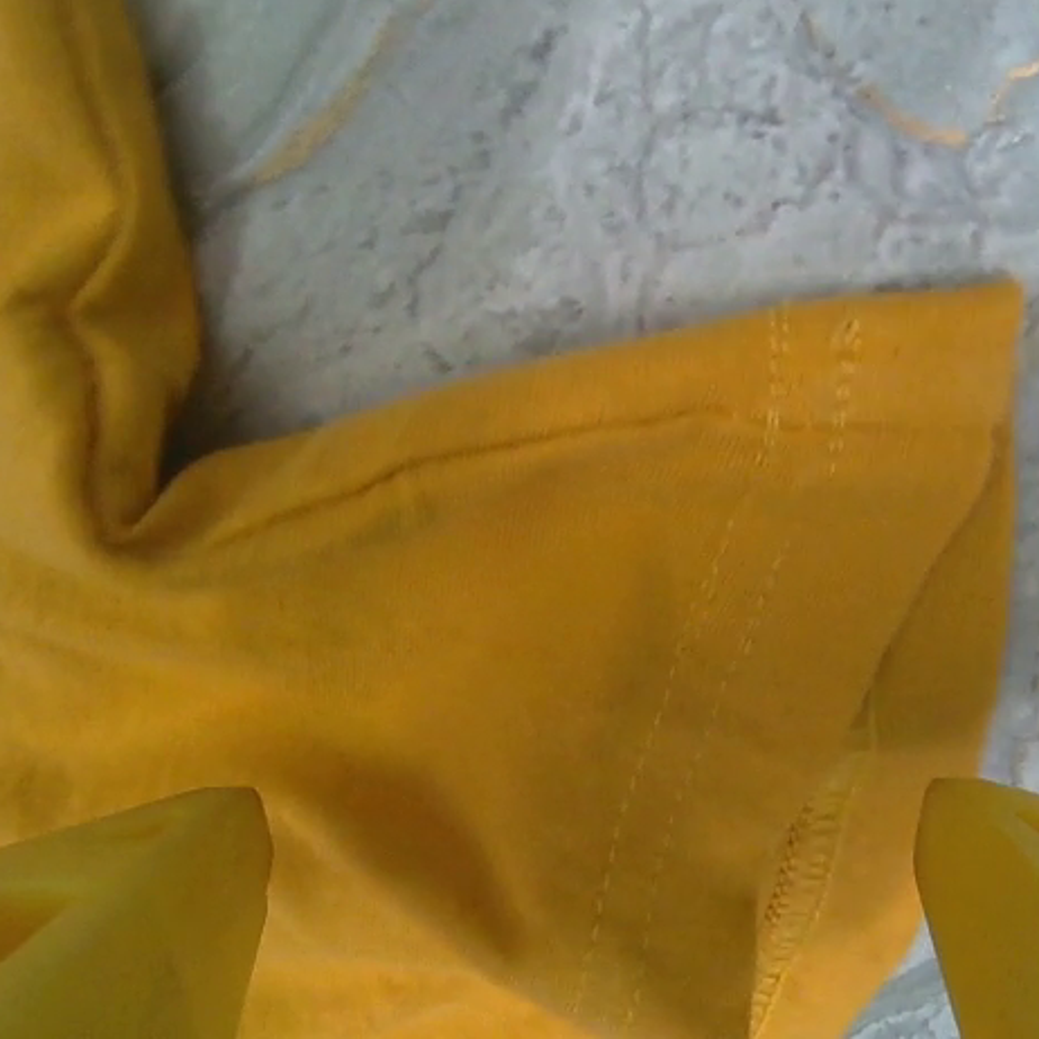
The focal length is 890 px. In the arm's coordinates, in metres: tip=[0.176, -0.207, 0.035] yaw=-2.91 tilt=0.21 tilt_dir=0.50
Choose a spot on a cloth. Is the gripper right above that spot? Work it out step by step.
Cloth: pixel (592, 657)
Where the gripper would land: (602, 774)
Offset right in the picture ~ -0.002 m
Offset up in the picture ~ 0.014 m
Picture right, in the arm's axes = (cos(yaw), sin(yaw)) = (cos(-2.91), sin(-2.91)) = (-0.973, -0.230)
Picture up, in the arm's axes = (-sin(yaw), cos(yaw)) = (0.230, -0.973)
Move = offset right * picture right + offset up * picture up = -0.002 * (-0.973, -0.230) + 0.014 * (0.230, -0.973) = (0.005, -0.013) m
Goal = tip + move = (0.176, -0.207) + (0.005, -0.013) = (0.181, -0.220) m
Length of the move = sqrt(0.005**2 + (-0.013)**2) = 0.014 m
Lined up (within 0.02 m)? 0.014 < 0.02, so yes
